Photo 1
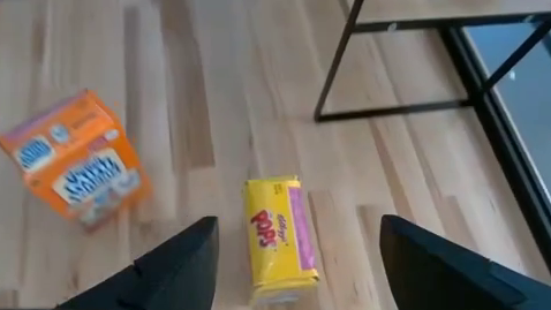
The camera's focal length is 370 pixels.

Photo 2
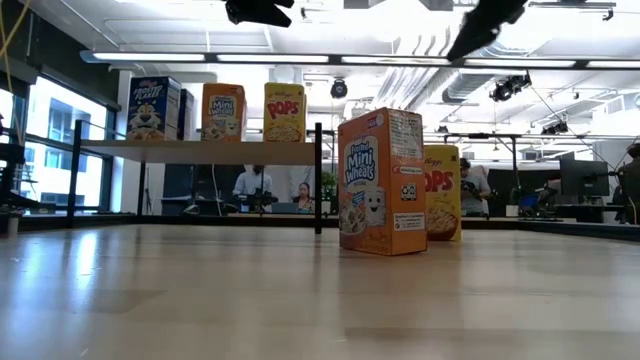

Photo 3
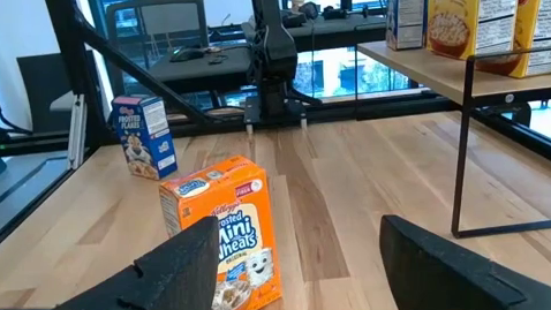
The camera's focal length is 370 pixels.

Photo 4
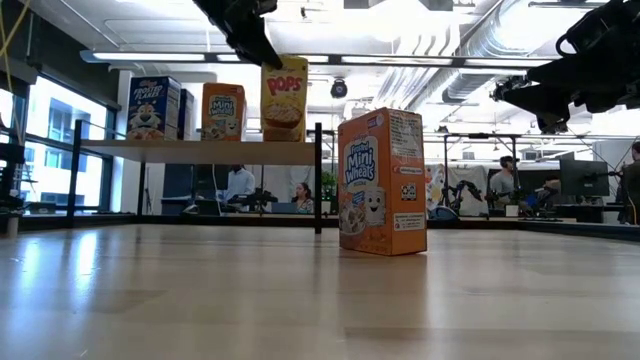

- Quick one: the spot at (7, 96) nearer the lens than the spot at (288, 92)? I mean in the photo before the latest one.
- No.
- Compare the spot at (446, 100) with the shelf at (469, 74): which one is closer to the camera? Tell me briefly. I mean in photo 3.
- The shelf at (469, 74), by the look of it.
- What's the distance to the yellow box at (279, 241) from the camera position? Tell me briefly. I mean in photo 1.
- Close to 23.3 centimeters.
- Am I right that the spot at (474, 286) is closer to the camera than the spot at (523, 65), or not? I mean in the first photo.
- Yes.
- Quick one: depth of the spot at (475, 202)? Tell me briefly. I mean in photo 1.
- Its depth is about 40.8 centimeters.
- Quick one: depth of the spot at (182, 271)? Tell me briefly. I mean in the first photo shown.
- The depth is 7.4 centimeters.
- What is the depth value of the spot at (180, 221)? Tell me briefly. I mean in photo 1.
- Somewhere near 35.8 centimeters.
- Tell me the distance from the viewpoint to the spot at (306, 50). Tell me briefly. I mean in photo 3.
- Somewhere near 114.1 centimeters.
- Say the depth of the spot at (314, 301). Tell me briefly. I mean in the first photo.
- The camera is 34.1 centimeters from the spot at (314, 301).
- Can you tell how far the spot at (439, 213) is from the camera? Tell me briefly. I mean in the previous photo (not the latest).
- About 42.6 centimeters from the camera.
